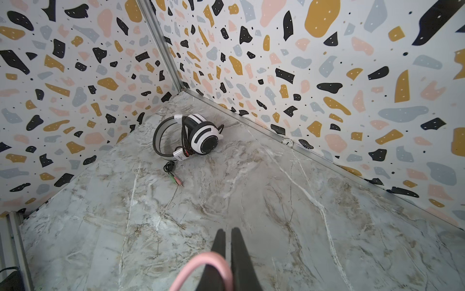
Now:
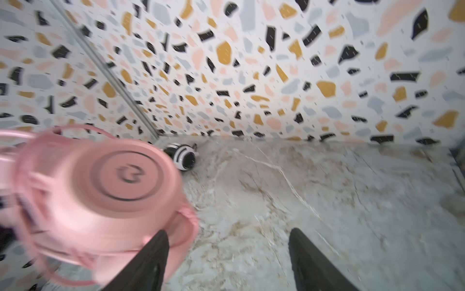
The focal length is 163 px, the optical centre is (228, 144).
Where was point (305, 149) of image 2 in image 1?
[365, 197]
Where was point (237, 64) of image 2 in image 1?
[333, 43]
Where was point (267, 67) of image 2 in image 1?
[385, 68]
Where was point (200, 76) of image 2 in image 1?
[263, 37]
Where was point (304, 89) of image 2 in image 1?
[422, 127]
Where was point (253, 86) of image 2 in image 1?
[337, 86]
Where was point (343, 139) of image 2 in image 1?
[426, 207]
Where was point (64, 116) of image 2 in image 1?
[69, 29]
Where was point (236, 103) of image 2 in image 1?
[296, 96]
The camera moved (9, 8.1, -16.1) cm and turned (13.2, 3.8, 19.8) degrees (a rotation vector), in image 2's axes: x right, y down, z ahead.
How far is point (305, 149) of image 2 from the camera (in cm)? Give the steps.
Same point in image 1: (365, 197)
Lens distortion: small
Without the rotation = (365, 197) rotated by (-13.2, -3.8, -19.8) degrees = (372, 186)
Shift in x = 372 − 305 = 67 px
Pixels from centre = 372 − 228 = 144 px
Depth = (focal length × move right − pixels from centre × move ahead) / shift = (163 × 9 − 144 × (-16.1)) / 67 = (1467 − (-2318.4)) / 67 = 3785.4 / 67 = 56.5 cm
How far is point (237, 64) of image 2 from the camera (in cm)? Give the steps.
Same point in image 1: (333, 43)
Lens distortion: small, but non-square pixels can throw off triangulation
Depth by eye ≈ 52.2 cm
